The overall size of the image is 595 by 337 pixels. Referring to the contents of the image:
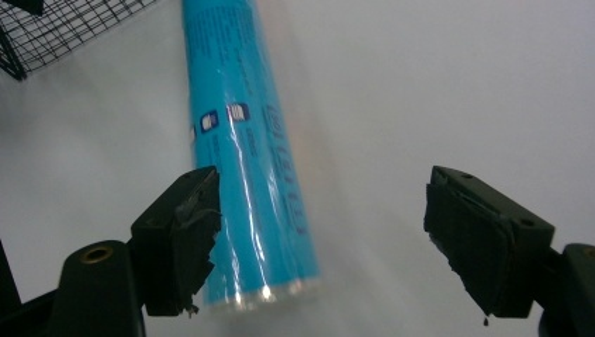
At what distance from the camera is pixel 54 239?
0.210 m

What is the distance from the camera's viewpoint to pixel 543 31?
0.242 metres

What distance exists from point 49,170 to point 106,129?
0.165ft

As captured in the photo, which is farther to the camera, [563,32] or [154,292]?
[563,32]

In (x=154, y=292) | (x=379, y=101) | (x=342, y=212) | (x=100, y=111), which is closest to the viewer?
(x=154, y=292)

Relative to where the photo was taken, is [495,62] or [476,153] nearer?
[476,153]

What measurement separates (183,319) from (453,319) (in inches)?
6.07

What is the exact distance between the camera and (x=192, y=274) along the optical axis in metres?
0.075

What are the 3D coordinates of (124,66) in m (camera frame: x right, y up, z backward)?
(-0.152, 0.090, -0.268)

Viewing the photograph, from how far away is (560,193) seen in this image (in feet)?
0.619

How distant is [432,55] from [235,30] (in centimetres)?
15.3

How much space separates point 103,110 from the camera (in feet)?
0.825

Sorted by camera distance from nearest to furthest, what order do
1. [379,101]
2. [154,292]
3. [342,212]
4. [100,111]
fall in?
1. [154,292]
2. [342,212]
3. [379,101]
4. [100,111]

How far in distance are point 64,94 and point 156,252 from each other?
0.273 meters

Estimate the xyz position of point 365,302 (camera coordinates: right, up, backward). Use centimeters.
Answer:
(3.9, -7.7, -17.4)

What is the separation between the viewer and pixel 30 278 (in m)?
0.201

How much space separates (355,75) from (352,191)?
0.097 metres

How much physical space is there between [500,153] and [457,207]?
0.153m

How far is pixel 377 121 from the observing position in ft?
0.725

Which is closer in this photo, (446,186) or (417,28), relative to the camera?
(446,186)

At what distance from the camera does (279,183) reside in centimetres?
17.2

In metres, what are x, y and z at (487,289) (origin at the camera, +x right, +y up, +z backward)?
(0.045, -0.029, -0.073)

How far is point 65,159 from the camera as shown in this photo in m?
0.236
